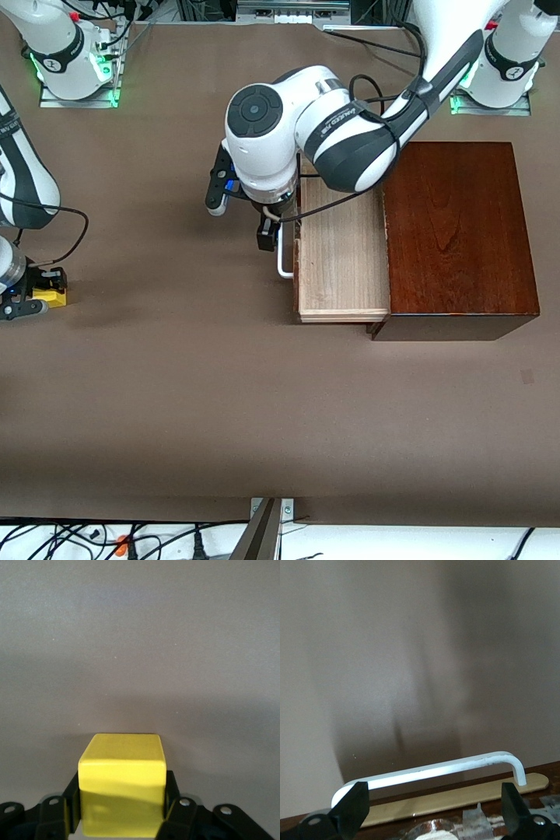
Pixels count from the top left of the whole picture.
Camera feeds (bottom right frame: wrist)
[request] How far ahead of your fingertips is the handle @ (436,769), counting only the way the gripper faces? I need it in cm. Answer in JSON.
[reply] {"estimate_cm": 2.8}
